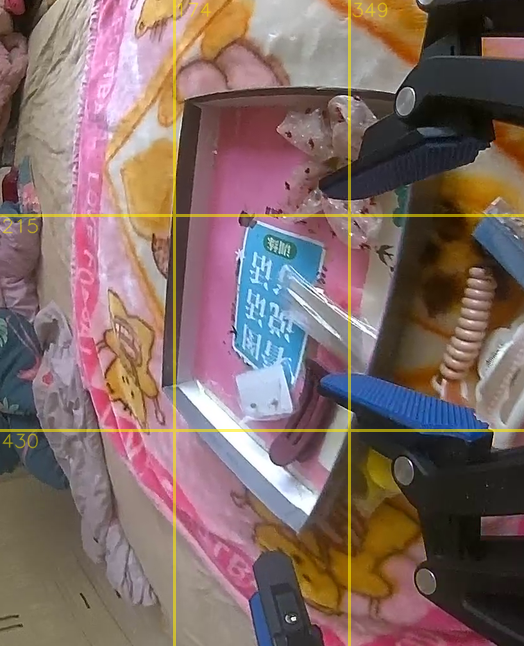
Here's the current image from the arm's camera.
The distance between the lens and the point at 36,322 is 40 in.
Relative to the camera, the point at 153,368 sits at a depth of 20 in.
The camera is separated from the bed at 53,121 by 32 in.
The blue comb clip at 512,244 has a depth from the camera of 6 in.
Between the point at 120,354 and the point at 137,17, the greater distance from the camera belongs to the point at 120,354.
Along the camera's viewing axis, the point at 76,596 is 68 in out.
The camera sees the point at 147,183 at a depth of 18 in.
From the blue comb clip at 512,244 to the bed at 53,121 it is 41 in.
